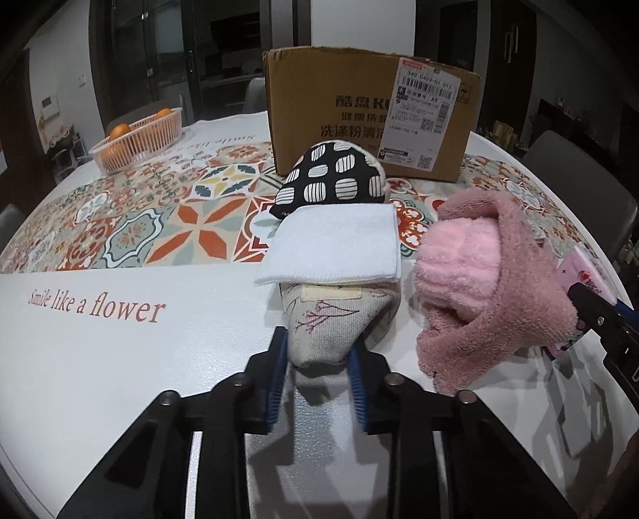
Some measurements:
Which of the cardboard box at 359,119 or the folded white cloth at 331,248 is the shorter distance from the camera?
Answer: the folded white cloth
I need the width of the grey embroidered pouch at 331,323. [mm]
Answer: around 34mm
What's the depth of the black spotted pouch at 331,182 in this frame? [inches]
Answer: around 7.0in
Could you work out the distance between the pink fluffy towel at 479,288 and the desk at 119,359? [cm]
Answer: around 22.0cm
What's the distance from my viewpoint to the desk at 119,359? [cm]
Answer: around 12.0cm
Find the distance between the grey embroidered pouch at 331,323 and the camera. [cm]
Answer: around 10.5cm
